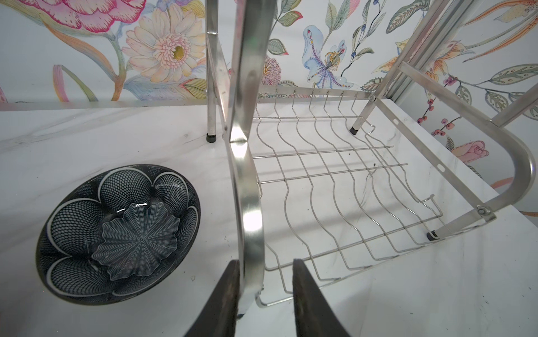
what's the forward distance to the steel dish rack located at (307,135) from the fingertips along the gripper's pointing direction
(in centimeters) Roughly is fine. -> Around 30 centimeters.
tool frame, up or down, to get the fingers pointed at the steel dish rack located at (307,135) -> Down.
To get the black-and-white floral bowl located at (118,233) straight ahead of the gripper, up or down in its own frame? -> Down.
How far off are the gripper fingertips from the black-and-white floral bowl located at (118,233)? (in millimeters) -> Around 178 millimeters.
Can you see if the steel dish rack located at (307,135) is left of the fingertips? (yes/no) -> No.
